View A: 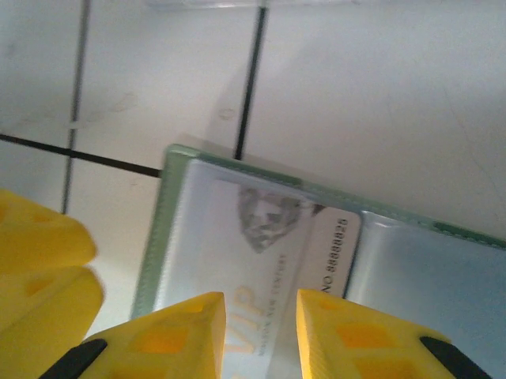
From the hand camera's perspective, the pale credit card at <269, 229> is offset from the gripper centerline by 0.4 inches up.
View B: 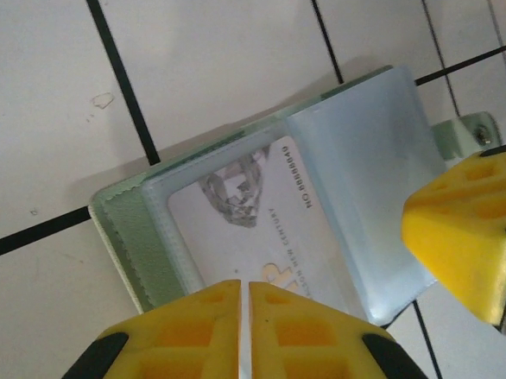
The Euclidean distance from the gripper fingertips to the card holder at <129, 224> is 1.5 inches.
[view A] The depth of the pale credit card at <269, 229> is 4.4 inches.
